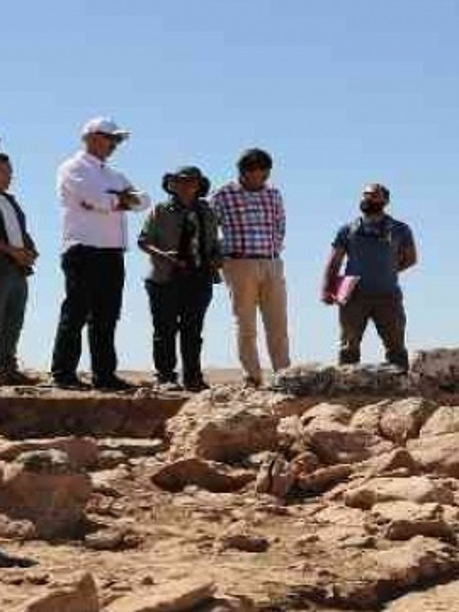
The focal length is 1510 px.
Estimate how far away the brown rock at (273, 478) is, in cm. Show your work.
Endpoints: (281, 453), (271, 496)
Physical size ≈ 19.1 cm
Apparent size = √((281 - 271)² + (496 - 453)²) = 44 px
Distance = focal length · physical size / apparent size = 1510 · 19.1 / 44 = 655.5 cm
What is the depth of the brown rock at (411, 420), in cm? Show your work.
Endpoints: (421, 397), (392, 440)
Physical size ≈ 27.1 cm
Apparent size = √((421 - 392)² + (440 - 397)²) = 52 px
Distance = focal length · physical size / apparent size = 1510 · 27.1 / 52 = 786.9 cm
